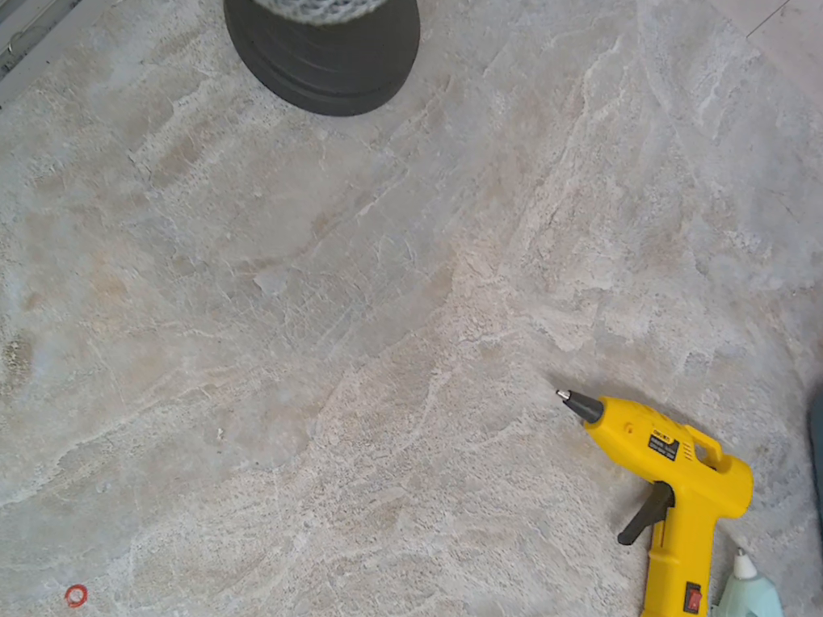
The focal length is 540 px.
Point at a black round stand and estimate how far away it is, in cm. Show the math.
Pixel: (333, 69)
Opposite edges: (236, 48), (418, 49)
Size in pixels = √((418 - 236)² + (49 - 48)²) = 182 px
True size ≈ 10.2 cm
Depth = focal length · true size / size in pixels = 540 · 10.2 / 182 = 30.3 cm
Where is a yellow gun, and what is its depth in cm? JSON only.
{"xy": [699, 493], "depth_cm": 31.4}
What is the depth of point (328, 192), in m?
0.299
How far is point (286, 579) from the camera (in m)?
0.262
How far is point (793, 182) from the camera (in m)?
0.406
